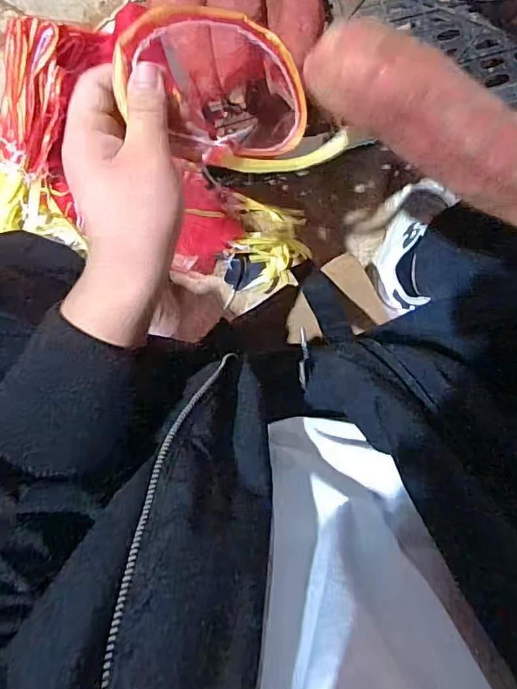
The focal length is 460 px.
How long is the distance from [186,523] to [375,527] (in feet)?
0.415

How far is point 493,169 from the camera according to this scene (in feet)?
0.764

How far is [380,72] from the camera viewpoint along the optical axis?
0.211 meters

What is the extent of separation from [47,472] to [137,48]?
269 millimetres

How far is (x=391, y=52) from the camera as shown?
0.680 feet

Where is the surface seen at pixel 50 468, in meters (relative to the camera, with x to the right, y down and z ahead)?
(-0.119, 0.059, 0.335)

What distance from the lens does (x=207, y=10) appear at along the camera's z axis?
0.296 m

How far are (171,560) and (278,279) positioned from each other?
56.4cm

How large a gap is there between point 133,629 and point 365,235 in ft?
2.187

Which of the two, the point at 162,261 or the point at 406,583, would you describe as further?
the point at 162,261

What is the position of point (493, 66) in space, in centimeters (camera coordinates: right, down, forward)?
(27.5, -32.3, 43.8)

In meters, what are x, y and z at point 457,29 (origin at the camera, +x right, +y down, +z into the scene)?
(0.228, -0.360, 0.422)

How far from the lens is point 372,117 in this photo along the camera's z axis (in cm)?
23.5

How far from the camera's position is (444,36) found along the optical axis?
42.8 cm

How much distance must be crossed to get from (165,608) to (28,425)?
161 mm

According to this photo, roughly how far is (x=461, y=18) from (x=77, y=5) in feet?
1.989

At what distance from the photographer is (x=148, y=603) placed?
239mm

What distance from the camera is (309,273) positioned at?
22.80 inches

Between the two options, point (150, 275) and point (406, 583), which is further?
point (150, 275)

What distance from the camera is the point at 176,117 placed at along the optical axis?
0.985 feet
